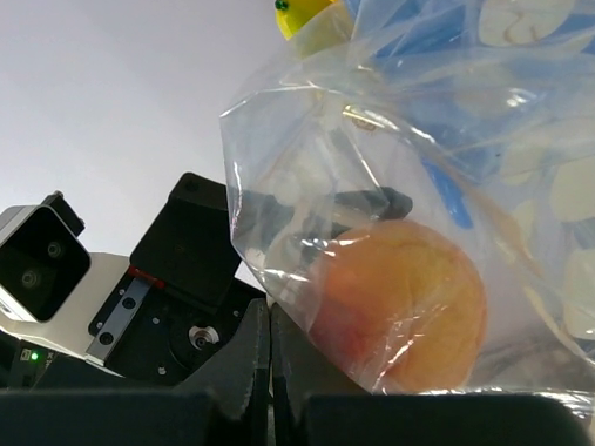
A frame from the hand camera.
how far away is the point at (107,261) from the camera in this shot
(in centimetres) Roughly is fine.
23 centimeters
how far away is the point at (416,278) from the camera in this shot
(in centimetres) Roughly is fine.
16 centimeters
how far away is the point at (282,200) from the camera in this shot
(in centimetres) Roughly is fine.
17 centimeters
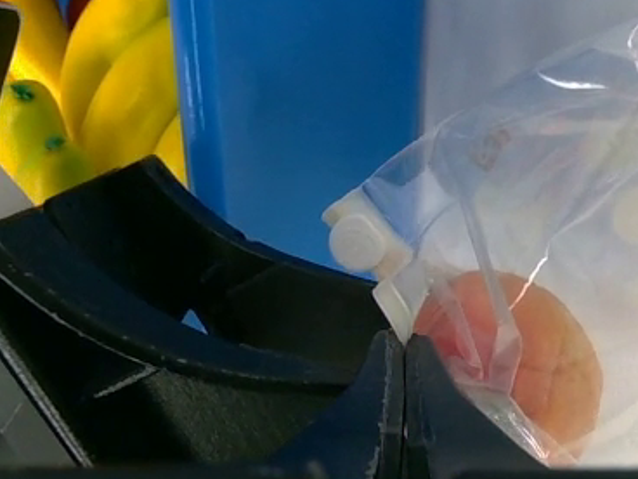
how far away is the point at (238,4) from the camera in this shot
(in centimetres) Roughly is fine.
22 centimeters
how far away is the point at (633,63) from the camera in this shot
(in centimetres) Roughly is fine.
21 centimeters
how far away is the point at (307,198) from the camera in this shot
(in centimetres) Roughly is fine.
27 centimeters
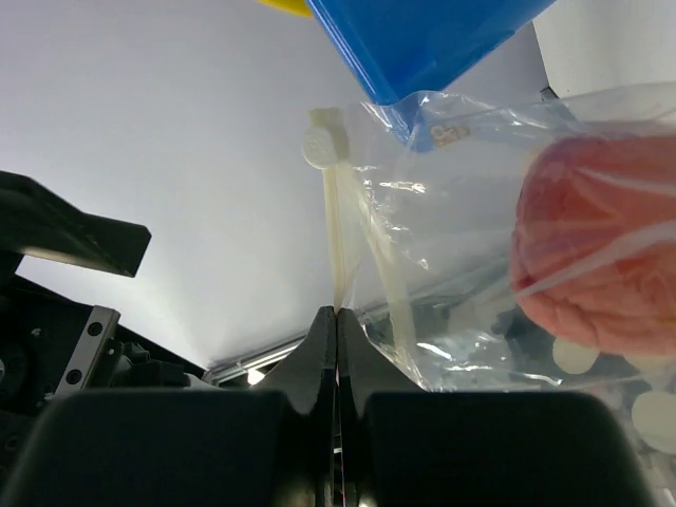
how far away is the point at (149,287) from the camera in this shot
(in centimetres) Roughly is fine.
75 centimeters
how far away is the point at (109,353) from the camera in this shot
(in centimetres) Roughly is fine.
19 centimeters
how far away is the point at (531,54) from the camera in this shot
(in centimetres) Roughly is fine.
50 centimeters
